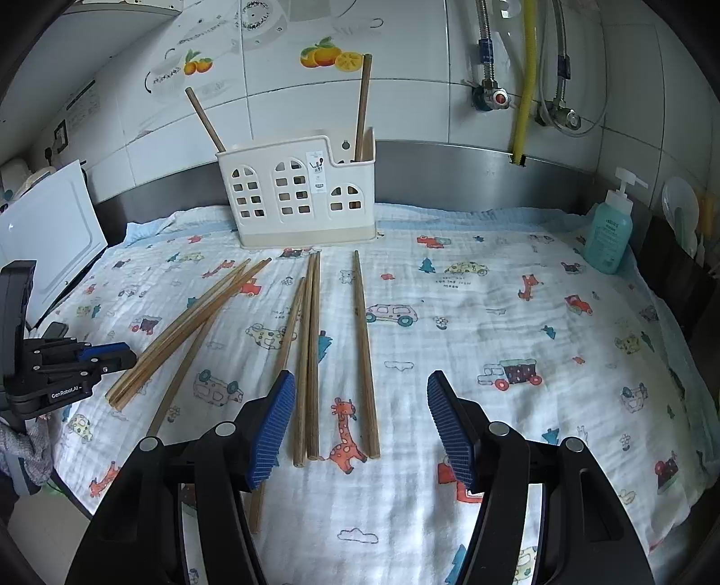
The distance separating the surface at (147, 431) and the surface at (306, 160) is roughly 308 mm.
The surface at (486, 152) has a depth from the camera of 360 mm.
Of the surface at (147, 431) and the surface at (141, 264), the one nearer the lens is the surface at (147, 431).
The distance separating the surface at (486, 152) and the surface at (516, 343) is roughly 321 mm.
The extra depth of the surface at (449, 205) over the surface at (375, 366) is 220 mm.
